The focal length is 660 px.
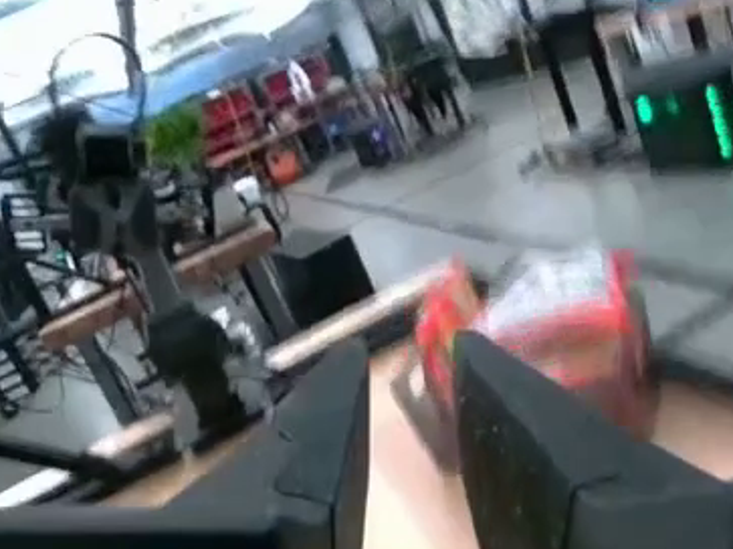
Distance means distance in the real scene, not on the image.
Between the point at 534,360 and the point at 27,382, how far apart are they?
325.2cm

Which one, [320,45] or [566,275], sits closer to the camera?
[566,275]

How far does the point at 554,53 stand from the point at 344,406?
173.79 inches

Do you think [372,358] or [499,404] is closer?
[499,404]

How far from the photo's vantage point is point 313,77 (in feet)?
17.607

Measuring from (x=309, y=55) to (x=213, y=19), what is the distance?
817mm

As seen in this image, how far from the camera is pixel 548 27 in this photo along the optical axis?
3935 millimetres

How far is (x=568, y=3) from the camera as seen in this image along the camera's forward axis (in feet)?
12.387

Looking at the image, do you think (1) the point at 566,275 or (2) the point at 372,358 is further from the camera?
(2) the point at 372,358

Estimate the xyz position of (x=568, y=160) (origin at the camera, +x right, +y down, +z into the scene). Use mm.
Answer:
(1303, -741, 4266)

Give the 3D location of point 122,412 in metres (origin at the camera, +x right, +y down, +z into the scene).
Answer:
(-0.753, 0.425, 1.991)

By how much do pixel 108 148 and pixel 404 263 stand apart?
10.227 ft

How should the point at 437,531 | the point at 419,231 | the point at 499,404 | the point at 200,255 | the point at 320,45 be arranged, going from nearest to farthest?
the point at 499,404
the point at 437,531
the point at 200,255
the point at 419,231
the point at 320,45

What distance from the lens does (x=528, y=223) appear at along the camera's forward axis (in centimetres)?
353.7

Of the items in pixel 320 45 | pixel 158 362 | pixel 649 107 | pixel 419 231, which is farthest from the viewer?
pixel 320 45

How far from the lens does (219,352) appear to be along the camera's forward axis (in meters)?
0.785

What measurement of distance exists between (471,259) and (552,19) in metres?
1.619

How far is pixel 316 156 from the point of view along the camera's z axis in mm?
5597

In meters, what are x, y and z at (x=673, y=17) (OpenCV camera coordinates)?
(1.460, -1.228, 3.119)

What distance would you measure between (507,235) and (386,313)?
2.690m

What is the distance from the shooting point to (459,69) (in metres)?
5.395

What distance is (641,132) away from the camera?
3.556 m

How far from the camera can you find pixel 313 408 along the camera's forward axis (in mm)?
78
